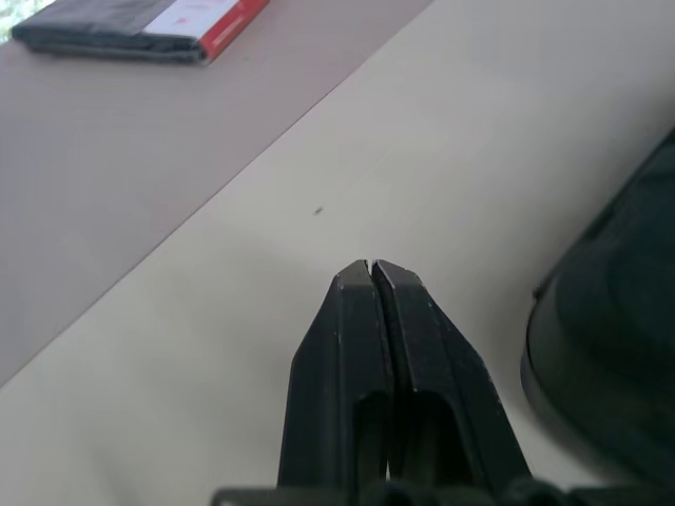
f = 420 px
Prompt: Please verify whether the lens is less than 13 cm from the point at (122, 54). (Y/N)
Response: N.

Prompt: How long would a straight line from the point at (122, 54) to the point at (385, 350) be in cm?
Response: Close to 34.7 cm.

Prompt: Which would the camera see as farther away: the point at (408, 348) or the point at (81, 320)?
Response: The point at (81, 320) sits farther back.

Prompt: How far does the point at (385, 350) lie from the point of view of this shot in cm?
Response: The camera is 6.5 cm from the point at (385, 350).

Prompt: I want the one farther from the camera, the point at (225, 168) or the point at (341, 286).
Response: The point at (225, 168).

Prompt: Estimate the camera's range to the point at (50, 367). In cm, please.
Response: Depth: 16.9 cm.

Prompt: Can you measure the point at (408, 348) to the point at (341, 286) in cm?
Response: That's roughly 1.8 cm.

